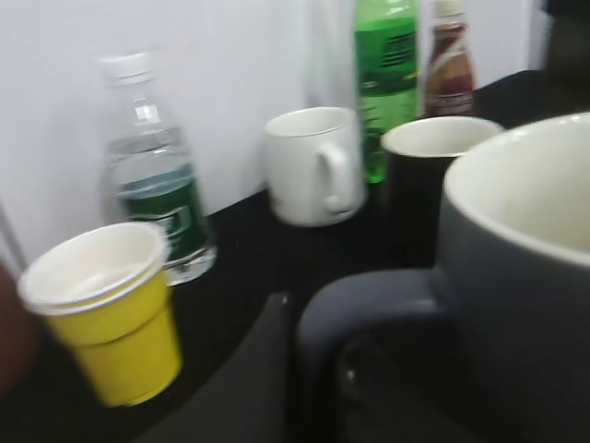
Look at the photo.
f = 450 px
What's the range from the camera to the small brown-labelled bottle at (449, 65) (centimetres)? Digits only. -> 46.5
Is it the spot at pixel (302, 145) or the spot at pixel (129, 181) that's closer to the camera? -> spot at pixel (129, 181)
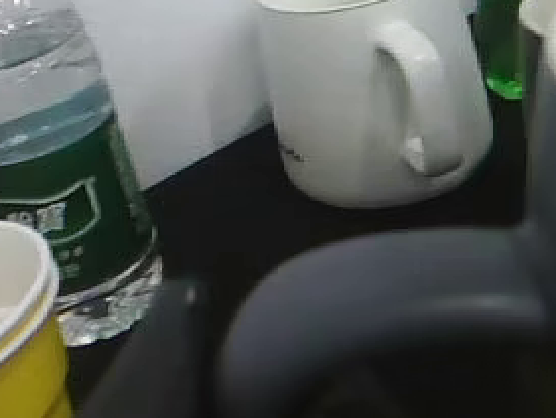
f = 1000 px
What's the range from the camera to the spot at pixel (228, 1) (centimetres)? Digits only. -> 45.6
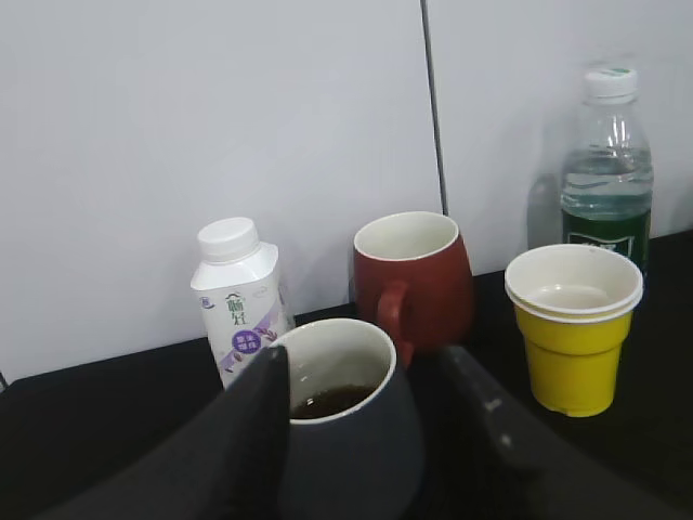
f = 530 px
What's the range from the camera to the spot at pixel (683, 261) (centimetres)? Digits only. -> 43.0
